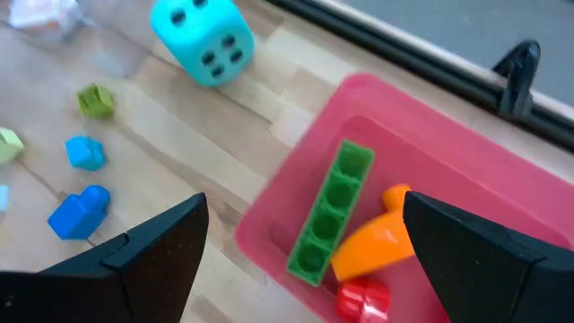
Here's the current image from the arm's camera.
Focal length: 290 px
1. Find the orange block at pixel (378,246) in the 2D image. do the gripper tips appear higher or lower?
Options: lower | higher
higher
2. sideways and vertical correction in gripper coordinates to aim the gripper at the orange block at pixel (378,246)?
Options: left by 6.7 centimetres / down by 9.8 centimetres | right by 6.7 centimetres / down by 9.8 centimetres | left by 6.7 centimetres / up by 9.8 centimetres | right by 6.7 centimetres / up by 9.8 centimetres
right by 6.7 centimetres / down by 9.8 centimetres
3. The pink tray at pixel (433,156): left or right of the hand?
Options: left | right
right
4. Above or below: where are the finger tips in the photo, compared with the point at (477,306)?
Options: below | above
above
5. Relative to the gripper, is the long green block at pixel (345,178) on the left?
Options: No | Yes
No
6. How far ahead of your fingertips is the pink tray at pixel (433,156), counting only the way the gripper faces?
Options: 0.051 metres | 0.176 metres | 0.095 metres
0.176 metres
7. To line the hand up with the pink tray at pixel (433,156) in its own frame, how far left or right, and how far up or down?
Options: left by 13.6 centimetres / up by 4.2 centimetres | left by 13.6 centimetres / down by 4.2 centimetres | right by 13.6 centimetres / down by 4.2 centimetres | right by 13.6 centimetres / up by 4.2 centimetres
right by 13.6 centimetres / down by 4.2 centimetres
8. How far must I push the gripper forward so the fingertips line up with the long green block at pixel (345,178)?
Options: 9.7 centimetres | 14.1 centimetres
14.1 centimetres
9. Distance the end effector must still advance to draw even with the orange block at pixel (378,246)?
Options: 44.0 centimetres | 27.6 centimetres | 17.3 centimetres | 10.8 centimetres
10.8 centimetres
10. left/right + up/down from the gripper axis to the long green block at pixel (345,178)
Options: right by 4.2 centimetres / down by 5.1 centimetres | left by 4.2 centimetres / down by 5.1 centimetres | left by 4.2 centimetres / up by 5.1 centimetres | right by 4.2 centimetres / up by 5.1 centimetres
right by 4.2 centimetres / down by 5.1 centimetres
